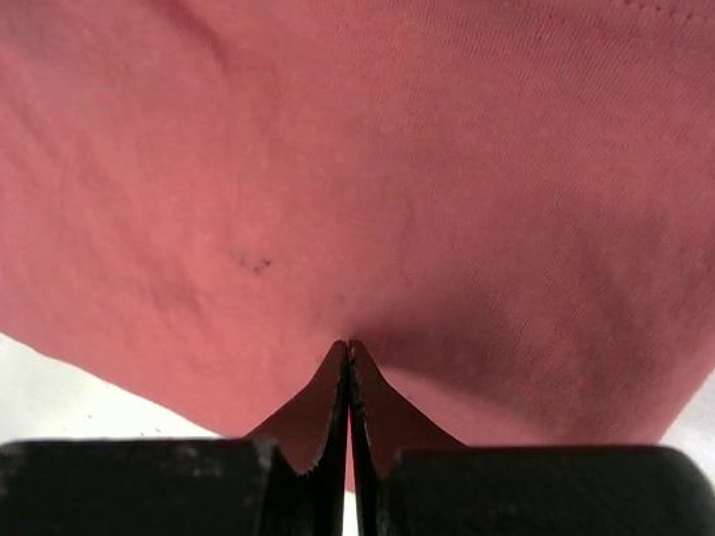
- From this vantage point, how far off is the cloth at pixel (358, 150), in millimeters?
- Approx. 121 mm
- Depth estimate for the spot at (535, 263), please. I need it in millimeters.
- Approx. 116 mm
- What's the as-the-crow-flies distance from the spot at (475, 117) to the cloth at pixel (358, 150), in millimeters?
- Approx. 29 mm
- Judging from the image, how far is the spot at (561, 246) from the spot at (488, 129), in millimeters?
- Approx. 30 mm
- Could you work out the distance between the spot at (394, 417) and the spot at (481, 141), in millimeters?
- Approx. 59 mm
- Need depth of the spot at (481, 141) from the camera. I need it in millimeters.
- Approx. 108 mm
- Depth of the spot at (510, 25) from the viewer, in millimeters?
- Approx. 94 mm
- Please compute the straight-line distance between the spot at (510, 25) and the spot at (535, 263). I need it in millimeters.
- Approx. 50 mm
